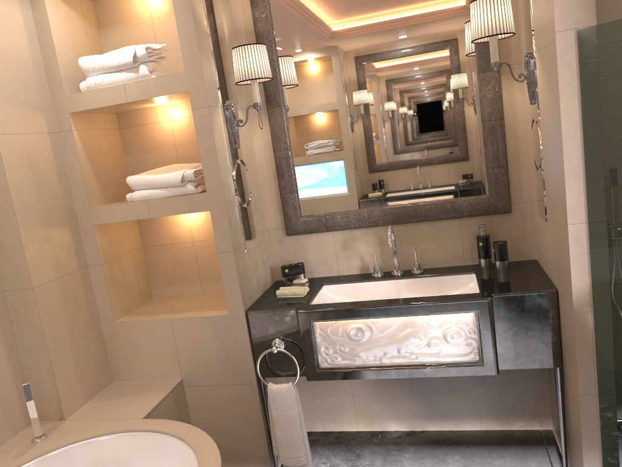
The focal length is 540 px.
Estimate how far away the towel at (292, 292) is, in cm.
261.6
